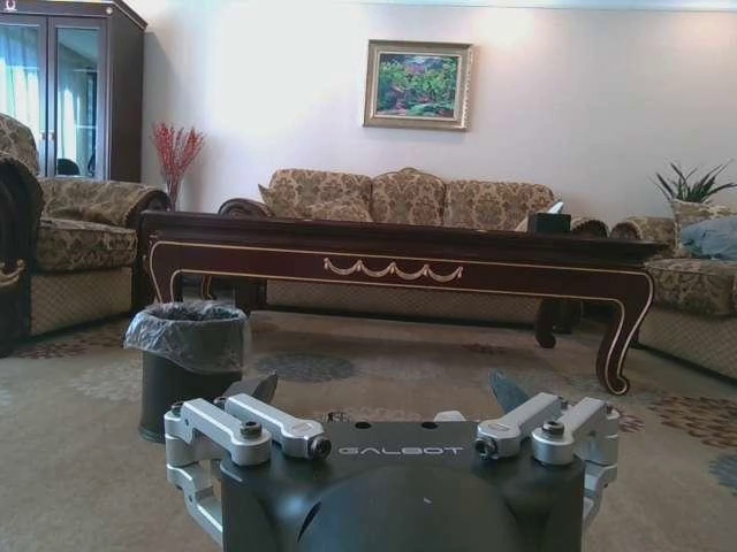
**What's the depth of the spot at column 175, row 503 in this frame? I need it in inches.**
29.2 inches

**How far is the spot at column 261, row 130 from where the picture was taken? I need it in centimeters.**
363.4 centimeters

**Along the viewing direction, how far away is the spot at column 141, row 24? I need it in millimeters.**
3548 millimeters

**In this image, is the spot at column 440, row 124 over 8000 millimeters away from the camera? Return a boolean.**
false

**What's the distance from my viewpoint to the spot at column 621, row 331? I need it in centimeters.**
148.7 centimeters

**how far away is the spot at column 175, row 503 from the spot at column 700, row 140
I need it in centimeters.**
414.5 centimeters

